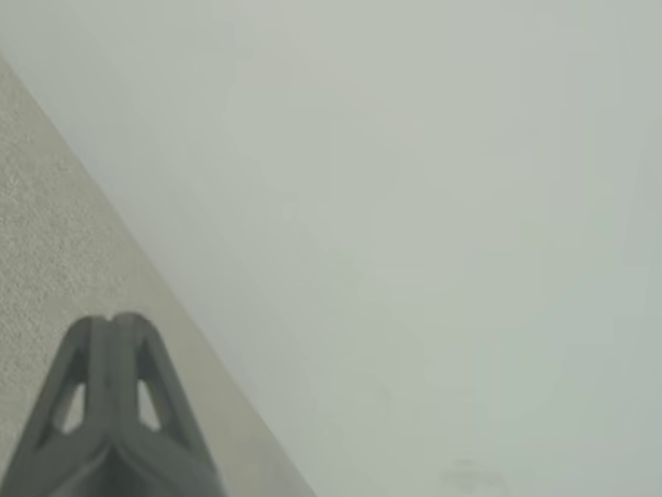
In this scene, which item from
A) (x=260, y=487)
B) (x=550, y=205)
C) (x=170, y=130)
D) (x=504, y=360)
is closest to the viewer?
(x=260, y=487)

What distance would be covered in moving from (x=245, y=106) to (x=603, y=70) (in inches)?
11.44

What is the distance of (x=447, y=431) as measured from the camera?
87.6 cm

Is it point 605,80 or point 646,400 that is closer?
point 605,80

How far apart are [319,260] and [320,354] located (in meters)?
0.120

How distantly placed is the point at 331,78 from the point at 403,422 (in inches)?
16.38

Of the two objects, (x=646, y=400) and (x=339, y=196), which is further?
(x=646, y=400)

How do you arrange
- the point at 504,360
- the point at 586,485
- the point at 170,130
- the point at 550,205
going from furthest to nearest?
the point at 586,485, the point at 504,360, the point at 550,205, the point at 170,130

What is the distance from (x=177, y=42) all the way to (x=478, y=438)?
1.861 ft

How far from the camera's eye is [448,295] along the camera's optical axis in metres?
0.772

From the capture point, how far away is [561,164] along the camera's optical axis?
0.709 m

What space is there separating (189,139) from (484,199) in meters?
0.274

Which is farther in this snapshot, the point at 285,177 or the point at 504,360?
the point at 504,360

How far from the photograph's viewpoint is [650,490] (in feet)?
3.182

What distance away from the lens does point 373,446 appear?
2.881 feet

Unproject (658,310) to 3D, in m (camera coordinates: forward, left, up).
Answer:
(0.815, -0.315, -0.063)

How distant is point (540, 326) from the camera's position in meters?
0.808

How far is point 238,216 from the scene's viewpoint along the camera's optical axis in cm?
69.0

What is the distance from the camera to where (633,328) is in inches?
32.46

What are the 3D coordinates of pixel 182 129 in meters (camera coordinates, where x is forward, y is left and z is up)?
(0.636, 0.130, 0.107)

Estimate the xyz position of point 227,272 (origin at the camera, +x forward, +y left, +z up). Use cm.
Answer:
(72.2, 10.2, -2.2)

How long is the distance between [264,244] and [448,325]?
8.46 inches

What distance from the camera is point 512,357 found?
0.826m
